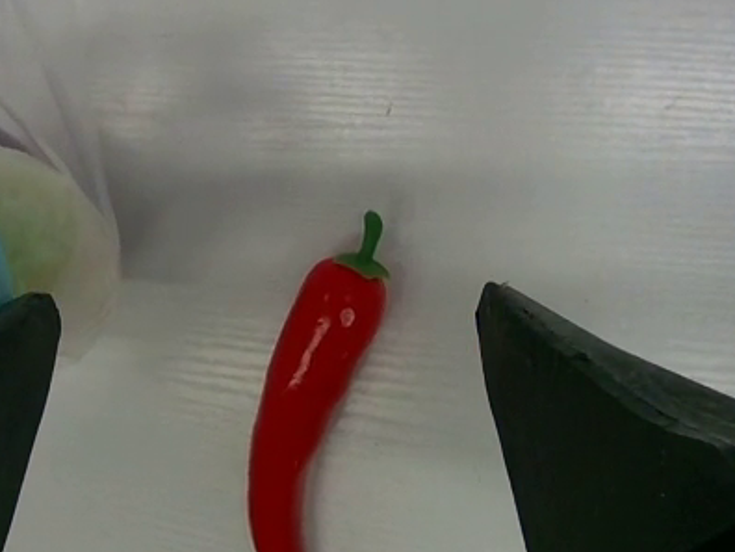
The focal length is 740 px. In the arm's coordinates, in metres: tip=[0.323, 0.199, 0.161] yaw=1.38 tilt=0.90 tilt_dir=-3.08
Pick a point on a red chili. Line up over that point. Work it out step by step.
Red chili: at (335, 318)
Where the gripper would land: (378, 263)
Error right in the picture ≈ -0.015 m
Error up in the picture ≈ -0.019 m
Picture right, in the arm's axes = (cos(yaw), sin(yaw)) = (cos(1.38), sin(1.38)) = (0.190, 0.982)
Picture up, in the arm's axes = (-sin(yaw), cos(yaw)) = (-0.982, 0.190)
Move = error right × picture right + error up × picture up = -0.015 × (0.190, 0.982) + (-0.019) × (-0.982, 0.190) = (0.016, -0.018) m
Goal = tip + move = (0.323, 0.199) + (0.016, -0.018) = (0.339, 0.181) m
Length of the move = √(0.016² + (-0.018)²) = 0.024 m
Lined up before the move (within 0.02 m)? 0.024 ≥ 0.02, so no
